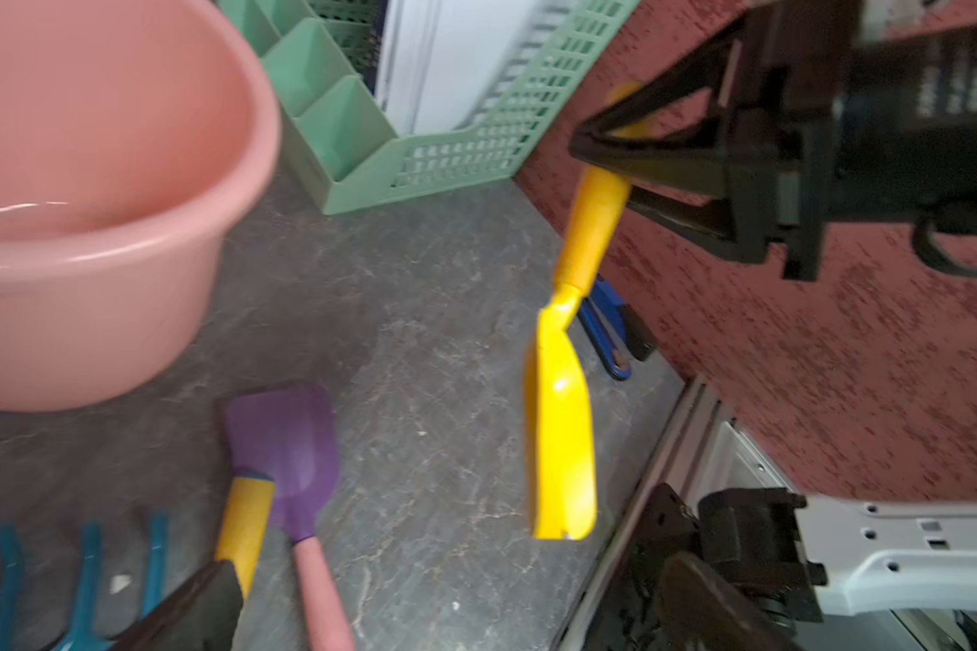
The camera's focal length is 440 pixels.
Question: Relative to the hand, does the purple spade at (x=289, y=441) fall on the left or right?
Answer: Left.

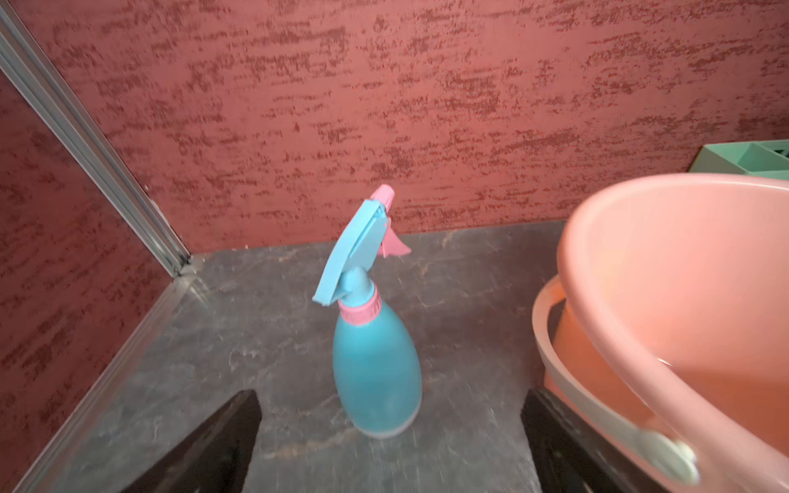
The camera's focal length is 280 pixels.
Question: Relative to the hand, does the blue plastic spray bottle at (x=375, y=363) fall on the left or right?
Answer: Left.

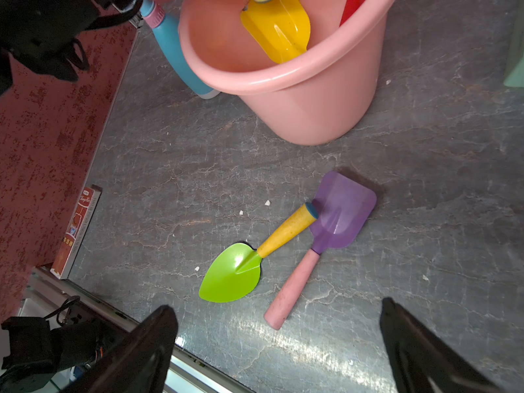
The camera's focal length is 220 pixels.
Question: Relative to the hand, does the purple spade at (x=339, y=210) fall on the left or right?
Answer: Right.

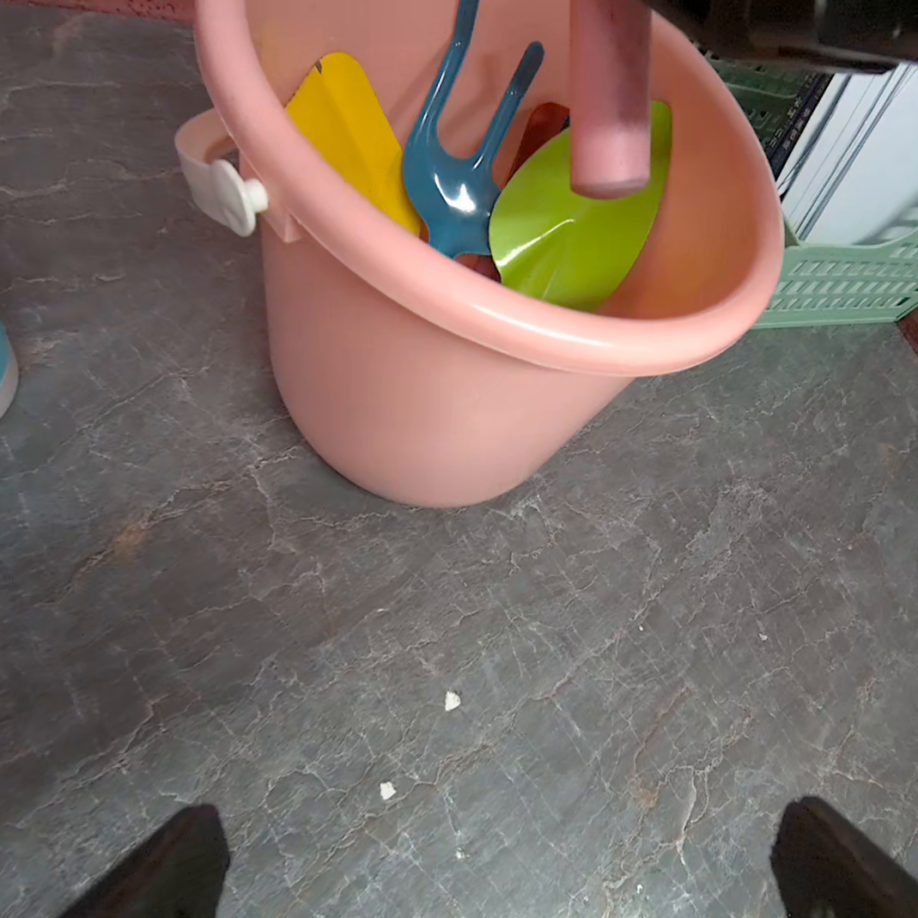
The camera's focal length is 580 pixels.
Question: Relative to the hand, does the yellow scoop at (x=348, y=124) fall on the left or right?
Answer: Left.

